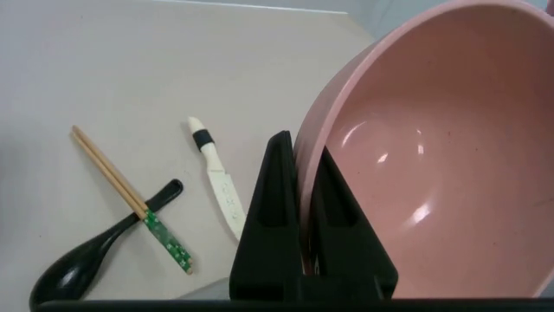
Operator: Pick the farther one: the black spoon near [95, 255] or the small cream knife near [216, 177].
Robot: small cream knife
Operator: Find the distance between the bowl near [433, 165] and the camera. (in metres) Number only.
Robot: 0.169
Operator: Where along the depth axis is the spot at pixel [421, 25], counting from the camera? (in metres) Number only.
Robot: 0.106
